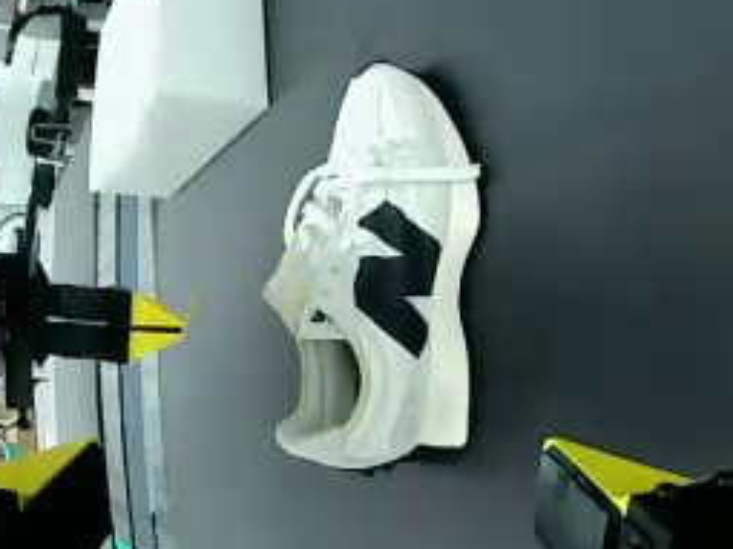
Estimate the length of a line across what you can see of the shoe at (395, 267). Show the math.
Physical size ≈ 12.1 cm
Opposite edges: (281, 261), (462, 271)
Apparent size = √((462 − 281)² + (271 − 261)²) = 181 px
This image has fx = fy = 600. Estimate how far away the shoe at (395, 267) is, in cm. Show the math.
Distance from the camera = focal length × physical size / apparent size = 600 × 12.1 / 181 = 40.1 cm
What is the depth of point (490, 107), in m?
0.401
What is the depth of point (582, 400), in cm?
32.1
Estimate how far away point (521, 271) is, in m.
0.370
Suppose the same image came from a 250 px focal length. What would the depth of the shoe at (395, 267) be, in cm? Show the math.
Distance from the camera = focal length × physical size / apparent size = 250 × 12.1 / 181 = 16.7 cm
